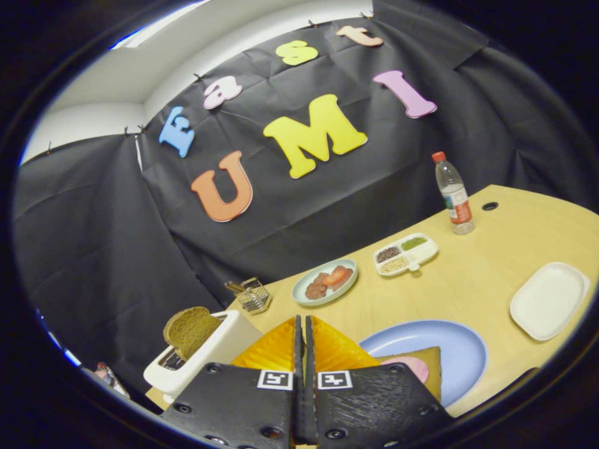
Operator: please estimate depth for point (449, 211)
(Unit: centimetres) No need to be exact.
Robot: Roughly 40 cm from the viewpoint.
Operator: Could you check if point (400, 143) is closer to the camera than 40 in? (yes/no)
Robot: yes
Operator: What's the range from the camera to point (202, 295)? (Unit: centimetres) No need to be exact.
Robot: Depth: 90 cm.
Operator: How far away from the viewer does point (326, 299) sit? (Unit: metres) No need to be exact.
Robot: It's about 0.45 m away.
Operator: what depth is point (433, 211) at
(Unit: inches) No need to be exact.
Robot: Point (433, 211) sits about 28 in away.
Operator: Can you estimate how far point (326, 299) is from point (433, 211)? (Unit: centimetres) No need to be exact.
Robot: Roughly 62 cm in a straight line.
